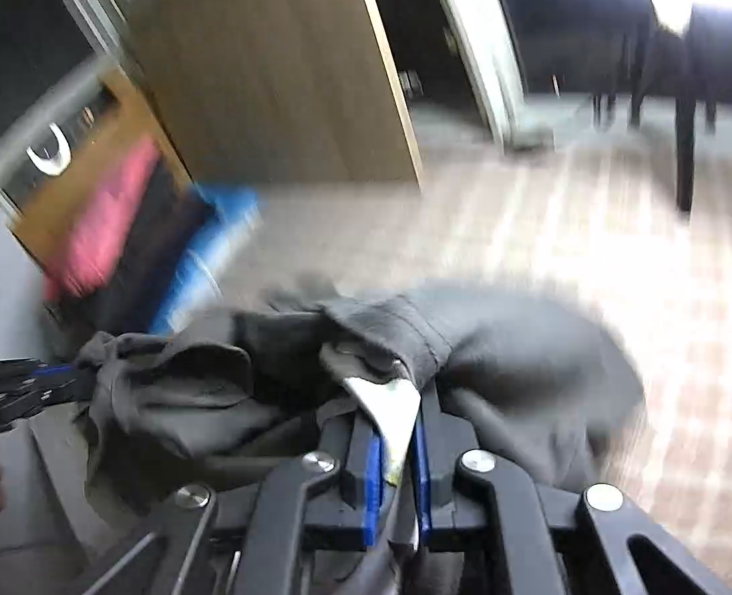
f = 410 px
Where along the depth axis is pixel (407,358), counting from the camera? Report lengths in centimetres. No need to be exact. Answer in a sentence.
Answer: Pixel (407,358) is at a depth of 10 centimetres.
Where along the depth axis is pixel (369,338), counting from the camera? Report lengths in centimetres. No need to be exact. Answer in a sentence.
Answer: Pixel (369,338) is at a depth of 11 centimetres.
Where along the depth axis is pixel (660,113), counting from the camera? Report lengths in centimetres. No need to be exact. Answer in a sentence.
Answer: Pixel (660,113) is at a depth of 39 centimetres.
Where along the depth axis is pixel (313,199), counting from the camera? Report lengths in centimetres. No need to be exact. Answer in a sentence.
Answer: Pixel (313,199) is at a depth of 60 centimetres.
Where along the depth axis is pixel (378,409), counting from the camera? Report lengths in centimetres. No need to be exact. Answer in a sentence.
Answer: Pixel (378,409) is at a depth of 9 centimetres.
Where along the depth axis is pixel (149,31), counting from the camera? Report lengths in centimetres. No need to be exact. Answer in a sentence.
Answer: Pixel (149,31) is at a depth of 56 centimetres.
